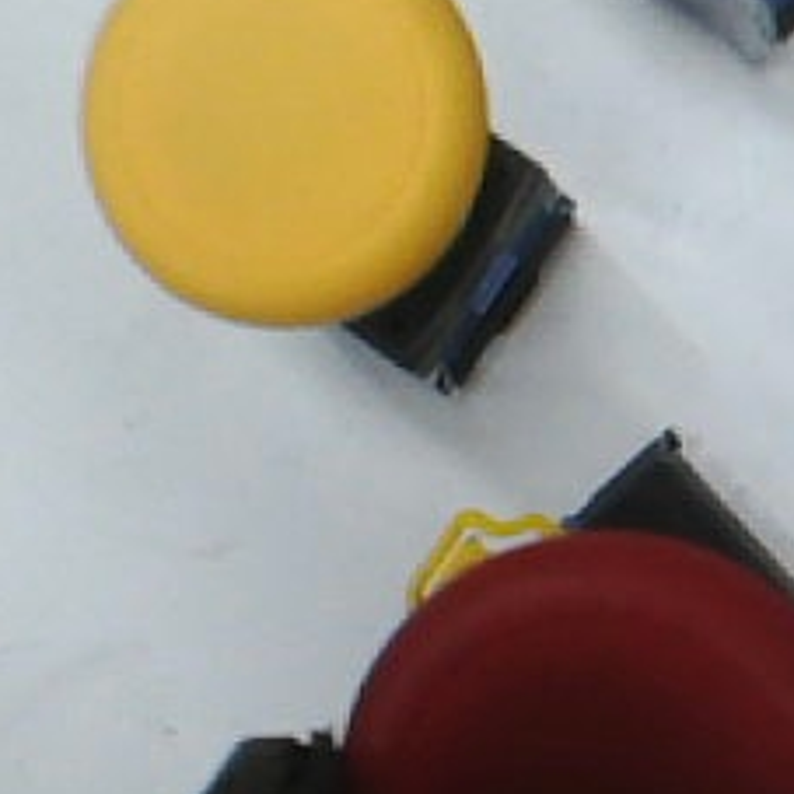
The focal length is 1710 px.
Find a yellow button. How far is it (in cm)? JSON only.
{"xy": [285, 82], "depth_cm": 15.9}
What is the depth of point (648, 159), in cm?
23.2
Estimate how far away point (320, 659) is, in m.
0.234
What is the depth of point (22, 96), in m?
0.238
